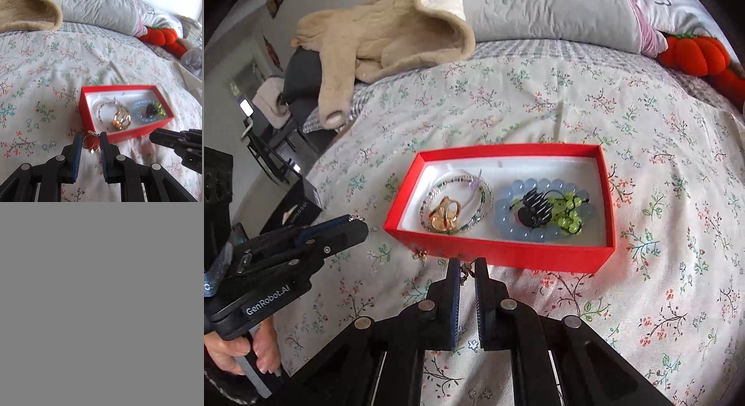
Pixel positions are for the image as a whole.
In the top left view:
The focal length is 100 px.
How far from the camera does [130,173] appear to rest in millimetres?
62

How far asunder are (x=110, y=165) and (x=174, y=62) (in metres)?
0.68

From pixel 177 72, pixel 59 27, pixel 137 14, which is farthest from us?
pixel 137 14

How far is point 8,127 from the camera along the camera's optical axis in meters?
0.15

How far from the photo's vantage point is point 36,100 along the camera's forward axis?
0.20m

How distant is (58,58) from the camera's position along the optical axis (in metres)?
0.35

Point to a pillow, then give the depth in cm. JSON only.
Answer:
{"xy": [99, 14], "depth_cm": 54.3}

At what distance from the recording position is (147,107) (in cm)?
21.6

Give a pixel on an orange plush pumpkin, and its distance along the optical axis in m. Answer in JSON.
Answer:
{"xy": [161, 37], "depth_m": 0.668}

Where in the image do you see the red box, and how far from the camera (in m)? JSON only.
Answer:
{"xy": [91, 124], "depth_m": 0.155}

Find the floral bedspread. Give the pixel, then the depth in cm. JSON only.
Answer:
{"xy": [29, 92], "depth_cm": 20.9}

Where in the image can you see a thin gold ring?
(88,140)

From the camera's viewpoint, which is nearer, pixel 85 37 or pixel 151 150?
pixel 151 150

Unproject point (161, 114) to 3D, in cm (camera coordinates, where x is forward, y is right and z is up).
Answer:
(20.7, 12.3, -2.7)

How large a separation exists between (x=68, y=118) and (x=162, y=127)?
0.693 feet

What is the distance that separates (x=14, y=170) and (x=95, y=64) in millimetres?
370

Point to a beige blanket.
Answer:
[6,15]

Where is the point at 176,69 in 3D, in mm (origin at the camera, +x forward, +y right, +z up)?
(522, 429, 180)

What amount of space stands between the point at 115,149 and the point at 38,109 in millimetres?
170

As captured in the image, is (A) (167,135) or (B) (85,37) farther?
(B) (85,37)

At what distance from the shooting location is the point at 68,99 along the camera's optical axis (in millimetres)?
232

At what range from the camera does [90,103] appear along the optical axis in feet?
0.66

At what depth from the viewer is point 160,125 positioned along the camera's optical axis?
21.3 cm
